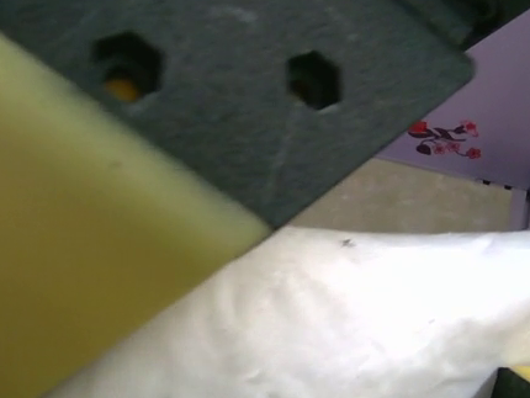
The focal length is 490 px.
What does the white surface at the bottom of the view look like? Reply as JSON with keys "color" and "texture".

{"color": "white", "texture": "wrinkled"}

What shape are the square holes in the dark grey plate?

They're hexagonal, not square.

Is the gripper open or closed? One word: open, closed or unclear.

Unclear

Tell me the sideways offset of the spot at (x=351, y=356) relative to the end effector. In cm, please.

Right 1.4cm

